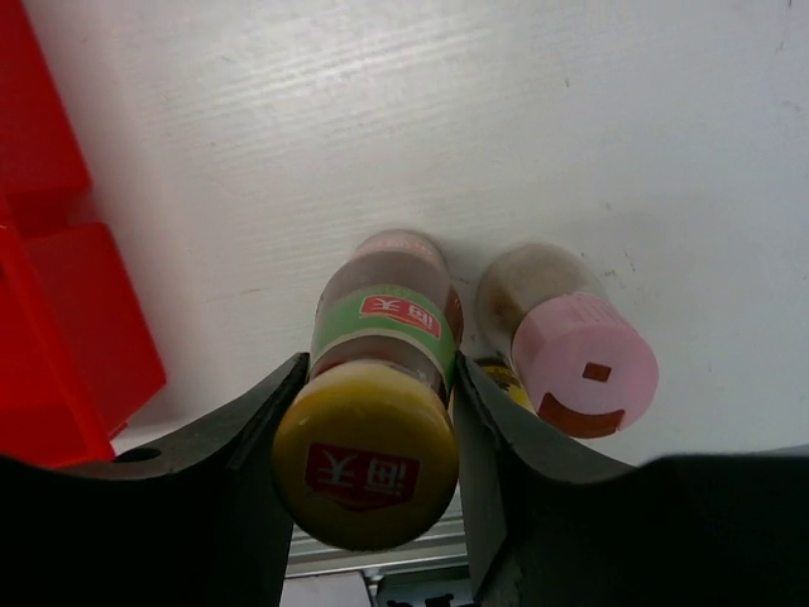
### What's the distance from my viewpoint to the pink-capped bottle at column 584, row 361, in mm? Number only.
175

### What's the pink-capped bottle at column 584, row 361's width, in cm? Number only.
4.5

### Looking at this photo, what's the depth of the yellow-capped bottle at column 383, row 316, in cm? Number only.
12.4

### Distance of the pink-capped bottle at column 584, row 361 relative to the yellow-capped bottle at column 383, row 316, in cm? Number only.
8.8

